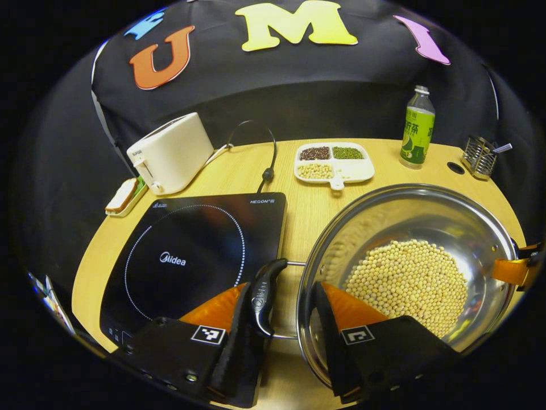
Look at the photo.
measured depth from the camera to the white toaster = 13.9 inches.
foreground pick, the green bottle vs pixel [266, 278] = Pixel [266, 278].
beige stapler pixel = No beige stapler in this image.
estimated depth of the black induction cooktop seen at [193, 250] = 8.4 inches.
